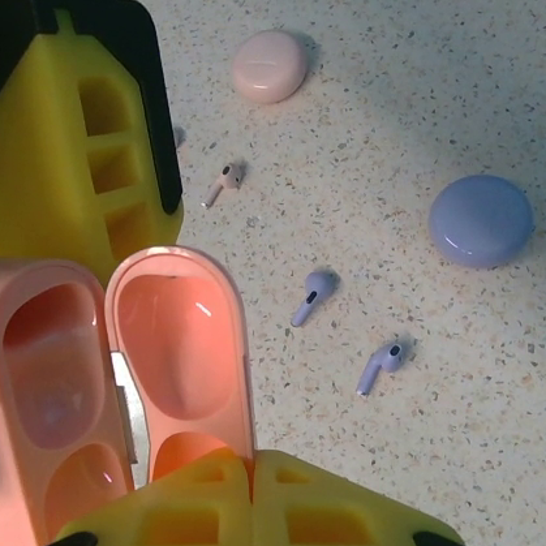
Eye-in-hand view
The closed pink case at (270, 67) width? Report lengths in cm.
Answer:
Approx. 4.8 centimetres
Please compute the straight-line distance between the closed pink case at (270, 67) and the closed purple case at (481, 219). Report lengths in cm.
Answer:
Approx. 15.9 centimetres
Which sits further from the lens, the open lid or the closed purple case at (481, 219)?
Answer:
The closed purple case
